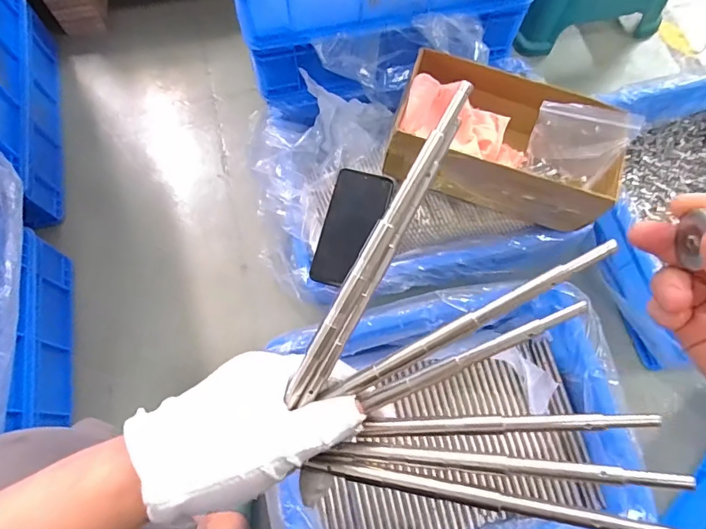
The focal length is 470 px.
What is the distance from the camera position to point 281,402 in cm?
22.9

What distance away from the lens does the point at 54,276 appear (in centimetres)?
69.5

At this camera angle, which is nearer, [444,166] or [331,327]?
[331,327]

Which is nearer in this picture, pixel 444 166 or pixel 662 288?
pixel 662 288

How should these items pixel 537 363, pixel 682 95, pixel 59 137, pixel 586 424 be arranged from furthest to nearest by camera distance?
pixel 59 137 → pixel 682 95 → pixel 537 363 → pixel 586 424

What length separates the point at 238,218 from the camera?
29.95 inches

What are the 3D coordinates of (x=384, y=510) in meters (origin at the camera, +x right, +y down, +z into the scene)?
(0.040, 0.310, 0.593)

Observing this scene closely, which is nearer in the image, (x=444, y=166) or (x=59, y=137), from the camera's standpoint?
(x=444, y=166)

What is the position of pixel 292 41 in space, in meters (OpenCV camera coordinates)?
(-0.080, -0.296, 0.624)

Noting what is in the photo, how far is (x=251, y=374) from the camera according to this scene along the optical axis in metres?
0.240

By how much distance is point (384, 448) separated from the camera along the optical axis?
234 mm

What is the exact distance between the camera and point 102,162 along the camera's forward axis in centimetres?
84.2

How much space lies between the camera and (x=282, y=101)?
0.711 metres

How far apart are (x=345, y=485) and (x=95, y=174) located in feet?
2.210

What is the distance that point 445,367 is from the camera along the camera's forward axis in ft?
0.776

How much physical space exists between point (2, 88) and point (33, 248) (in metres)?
0.256

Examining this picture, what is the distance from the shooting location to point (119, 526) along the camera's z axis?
0.211 m

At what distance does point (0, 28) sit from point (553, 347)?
3.055 ft

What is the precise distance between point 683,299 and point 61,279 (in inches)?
30.40

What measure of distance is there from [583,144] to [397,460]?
1.585ft

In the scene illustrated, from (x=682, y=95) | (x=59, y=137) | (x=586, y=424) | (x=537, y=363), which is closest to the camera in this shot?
(x=586, y=424)

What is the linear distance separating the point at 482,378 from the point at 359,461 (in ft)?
1.454

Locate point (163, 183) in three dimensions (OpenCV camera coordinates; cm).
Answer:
(-33.7, -14.4, 83.6)
